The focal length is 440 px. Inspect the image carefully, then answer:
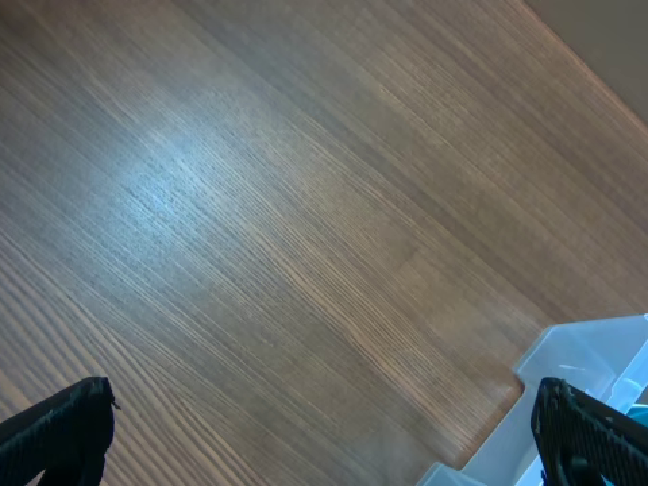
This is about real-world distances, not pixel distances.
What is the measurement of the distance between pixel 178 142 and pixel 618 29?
468mm

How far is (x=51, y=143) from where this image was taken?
346 millimetres

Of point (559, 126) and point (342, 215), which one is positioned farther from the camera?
point (559, 126)

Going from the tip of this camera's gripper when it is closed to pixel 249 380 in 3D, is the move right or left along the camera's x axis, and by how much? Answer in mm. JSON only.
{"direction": "left", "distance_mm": 58}

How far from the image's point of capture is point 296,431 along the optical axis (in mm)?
342

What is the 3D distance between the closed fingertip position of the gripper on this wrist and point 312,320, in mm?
266

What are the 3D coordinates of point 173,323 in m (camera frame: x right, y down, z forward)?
(-0.117, 0.062, 0.340)

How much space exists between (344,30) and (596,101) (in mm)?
270

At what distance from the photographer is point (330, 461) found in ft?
1.125

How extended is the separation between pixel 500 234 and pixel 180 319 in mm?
289

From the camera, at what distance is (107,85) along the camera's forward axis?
36.2 cm

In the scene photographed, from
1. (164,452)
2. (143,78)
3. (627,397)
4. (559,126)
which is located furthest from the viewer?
(559,126)

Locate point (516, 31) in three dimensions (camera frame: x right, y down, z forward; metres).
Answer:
(0.198, -0.217, 0.446)

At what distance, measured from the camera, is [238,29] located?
39.2 centimetres

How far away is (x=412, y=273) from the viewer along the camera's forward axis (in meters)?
0.381

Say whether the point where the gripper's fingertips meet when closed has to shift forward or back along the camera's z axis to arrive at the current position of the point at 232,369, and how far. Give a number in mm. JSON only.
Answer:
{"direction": "forward", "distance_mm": 247}

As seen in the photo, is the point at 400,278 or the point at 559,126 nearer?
the point at 400,278

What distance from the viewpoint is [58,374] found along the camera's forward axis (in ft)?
1.048

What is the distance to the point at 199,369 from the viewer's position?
0.337 metres

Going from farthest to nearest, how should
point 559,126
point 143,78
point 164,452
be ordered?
1. point 559,126
2. point 143,78
3. point 164,452

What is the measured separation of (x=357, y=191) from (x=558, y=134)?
0.219 m

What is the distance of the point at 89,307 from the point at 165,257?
0.066 meters

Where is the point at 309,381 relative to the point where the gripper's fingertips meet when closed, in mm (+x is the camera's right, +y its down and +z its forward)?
(-11, 77, 255)

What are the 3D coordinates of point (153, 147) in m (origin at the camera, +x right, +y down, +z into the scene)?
(-0.140, -0.078, 0.360)

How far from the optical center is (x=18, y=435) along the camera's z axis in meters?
0.068

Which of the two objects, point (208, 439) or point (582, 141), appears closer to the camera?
point (208, 439)

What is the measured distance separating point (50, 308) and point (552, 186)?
449 millimetres
